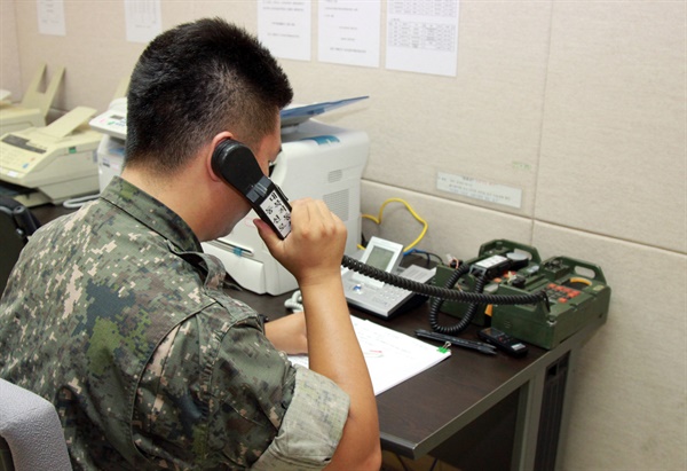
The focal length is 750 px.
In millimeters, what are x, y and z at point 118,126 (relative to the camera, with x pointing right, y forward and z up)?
(-647, 2166, 313)

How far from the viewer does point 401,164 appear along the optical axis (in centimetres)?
209

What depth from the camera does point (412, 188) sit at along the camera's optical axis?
6.81 ft

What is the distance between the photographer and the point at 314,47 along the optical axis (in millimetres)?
2195

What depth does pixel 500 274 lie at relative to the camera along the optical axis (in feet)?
5.59

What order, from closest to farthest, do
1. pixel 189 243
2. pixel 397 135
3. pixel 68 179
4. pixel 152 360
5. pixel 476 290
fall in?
pixel 152 360 → pixel 189 243 → pixel 476 290 → pixel 397 135 → pixel 68 179

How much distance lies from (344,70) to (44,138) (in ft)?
3.55

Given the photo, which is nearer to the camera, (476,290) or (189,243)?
(189,243)

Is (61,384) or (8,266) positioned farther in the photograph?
(8,266)

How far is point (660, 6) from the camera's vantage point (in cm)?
155

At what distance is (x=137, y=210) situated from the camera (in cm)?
105

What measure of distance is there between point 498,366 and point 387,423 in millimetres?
323

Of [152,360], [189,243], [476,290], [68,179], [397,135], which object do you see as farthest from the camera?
[68,179]

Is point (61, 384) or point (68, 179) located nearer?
point (61, 384)

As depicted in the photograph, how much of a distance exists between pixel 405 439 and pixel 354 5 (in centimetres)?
127

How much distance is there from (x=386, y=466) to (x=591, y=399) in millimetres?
721

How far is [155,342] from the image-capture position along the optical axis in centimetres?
90

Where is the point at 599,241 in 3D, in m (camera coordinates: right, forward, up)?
(0.60, 1.76, -0.01)

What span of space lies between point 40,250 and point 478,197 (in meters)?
1.16

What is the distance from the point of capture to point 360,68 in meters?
2.09

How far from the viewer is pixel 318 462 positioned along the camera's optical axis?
100 cm

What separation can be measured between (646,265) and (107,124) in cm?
151

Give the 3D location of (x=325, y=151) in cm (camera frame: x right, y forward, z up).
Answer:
(-4, 182, 20)
